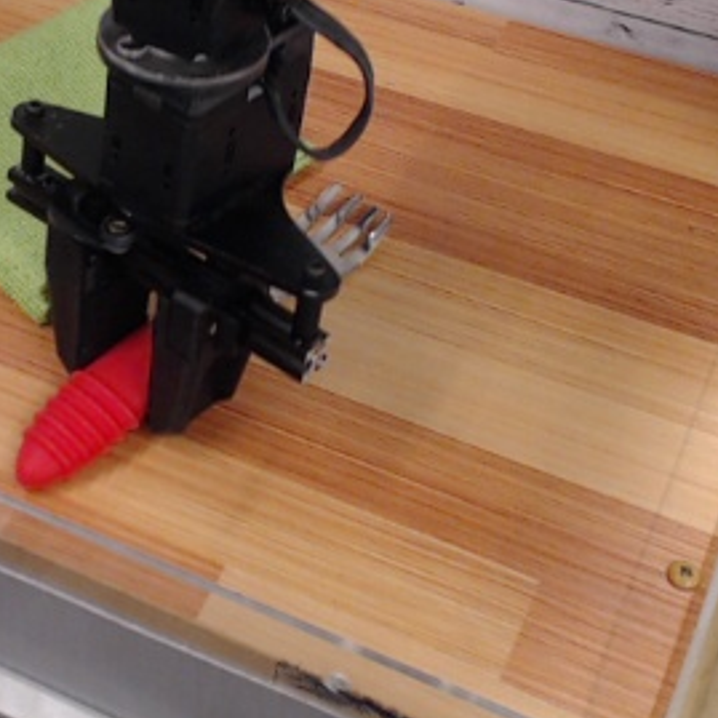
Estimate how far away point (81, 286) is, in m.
0.418
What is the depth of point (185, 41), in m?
0.360
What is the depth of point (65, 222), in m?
0.413
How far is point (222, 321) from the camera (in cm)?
39.3
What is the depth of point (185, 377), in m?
0.403
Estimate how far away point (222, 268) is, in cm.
39.5
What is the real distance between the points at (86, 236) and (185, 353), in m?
0.040
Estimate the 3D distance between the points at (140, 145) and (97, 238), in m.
0.040
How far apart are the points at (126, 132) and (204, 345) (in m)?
0.055
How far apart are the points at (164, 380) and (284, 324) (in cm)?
3.8
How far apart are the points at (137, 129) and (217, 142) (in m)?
0.019
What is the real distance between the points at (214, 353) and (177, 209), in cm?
3.9
